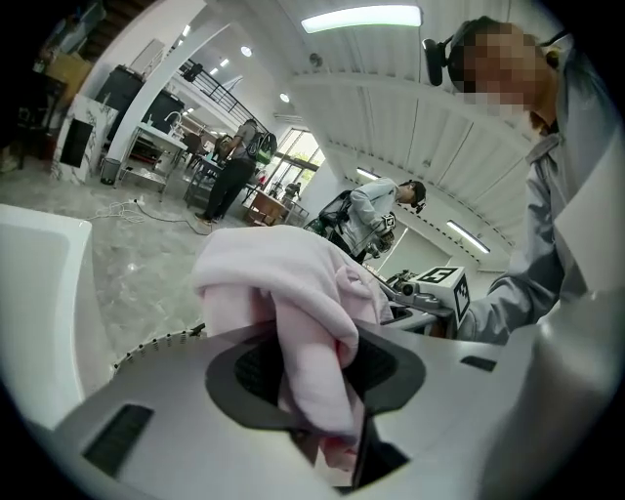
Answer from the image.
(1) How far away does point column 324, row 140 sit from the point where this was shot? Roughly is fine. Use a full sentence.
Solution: From the viewpoint of this photo, point column 324, row 140 is 3.3 meters away.
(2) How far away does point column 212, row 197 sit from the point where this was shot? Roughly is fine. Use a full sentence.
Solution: From the viewpoint of this photo, point column 212, row 197 is 1.7 meters away.
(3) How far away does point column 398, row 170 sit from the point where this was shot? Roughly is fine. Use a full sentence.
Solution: From the viewpoint of this photo, point column 398, row 170 is 2.7 meters away.
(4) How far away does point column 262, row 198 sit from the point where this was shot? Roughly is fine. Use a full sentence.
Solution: From the viewpoint of this photo, point column 262, row 198 is 2.9 meters away.
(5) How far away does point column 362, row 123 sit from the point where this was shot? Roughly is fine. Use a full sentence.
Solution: From the viewpoint of this photo, point column 362, row 123 is 2.1 meters away.
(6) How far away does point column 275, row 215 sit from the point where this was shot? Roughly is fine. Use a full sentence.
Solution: From the viewpoint of this photo, point column 275, row 215 is 3.3 meters away.
